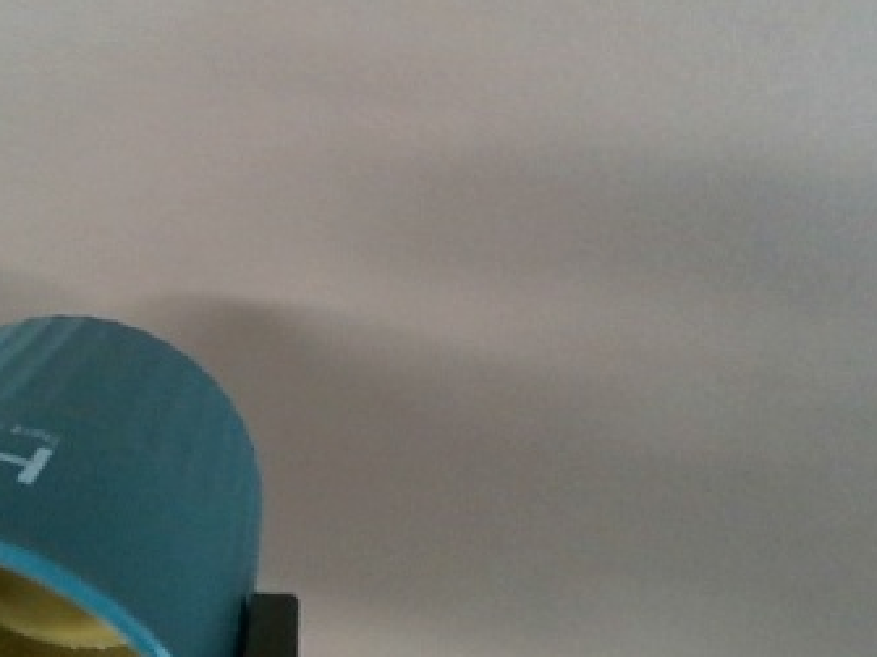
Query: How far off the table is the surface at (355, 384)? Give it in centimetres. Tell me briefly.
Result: It's 0.0 centimeters up.
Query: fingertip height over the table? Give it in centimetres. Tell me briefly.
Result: The tips are 11.3 centimeters up.
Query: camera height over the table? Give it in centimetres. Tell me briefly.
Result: The camera is at 25.4 centimeters.
